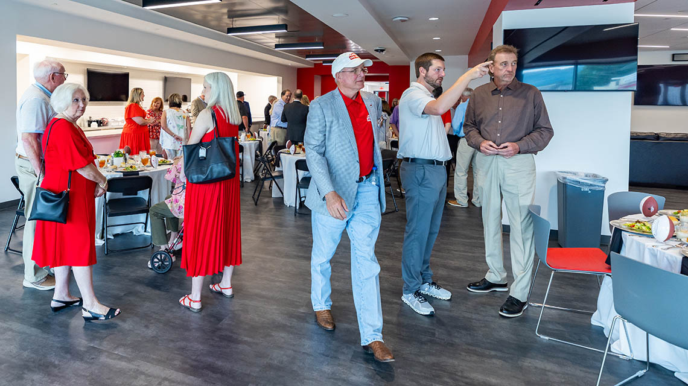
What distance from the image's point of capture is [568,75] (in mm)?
5023

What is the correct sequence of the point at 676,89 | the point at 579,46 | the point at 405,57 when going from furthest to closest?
the point at 405,57 → the point at 676,89 → the point at 579,46

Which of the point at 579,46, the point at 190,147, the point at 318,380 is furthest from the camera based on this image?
the point at 579,46

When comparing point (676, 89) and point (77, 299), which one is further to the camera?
point (676, 89)

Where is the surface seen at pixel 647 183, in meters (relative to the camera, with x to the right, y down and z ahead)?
(5.87, -0.19, 8.84)

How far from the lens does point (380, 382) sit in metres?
2.44

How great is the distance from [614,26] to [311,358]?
4.65m

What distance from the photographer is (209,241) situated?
3.31m

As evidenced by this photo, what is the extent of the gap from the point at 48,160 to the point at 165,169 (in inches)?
91.6

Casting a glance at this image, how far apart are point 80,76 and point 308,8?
6083mm

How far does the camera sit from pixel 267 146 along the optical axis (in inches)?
456

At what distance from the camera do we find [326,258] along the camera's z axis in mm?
2838

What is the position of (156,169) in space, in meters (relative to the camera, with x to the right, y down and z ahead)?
(-2.13, -0.26, 5.18)

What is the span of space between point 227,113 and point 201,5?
6.47 metres

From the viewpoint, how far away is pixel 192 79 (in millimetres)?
14453

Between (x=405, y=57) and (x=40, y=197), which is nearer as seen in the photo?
(x=40, y=197)

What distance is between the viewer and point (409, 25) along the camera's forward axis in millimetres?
9516

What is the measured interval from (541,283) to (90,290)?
353cm

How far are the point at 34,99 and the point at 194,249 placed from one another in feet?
5.37

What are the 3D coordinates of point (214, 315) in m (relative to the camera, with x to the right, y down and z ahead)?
(-0.92, 0.87, 3.26)

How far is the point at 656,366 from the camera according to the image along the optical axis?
263 centimetres

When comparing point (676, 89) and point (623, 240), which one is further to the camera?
point (676, 89)

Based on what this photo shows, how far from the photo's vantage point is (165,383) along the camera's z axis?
2.42 meters
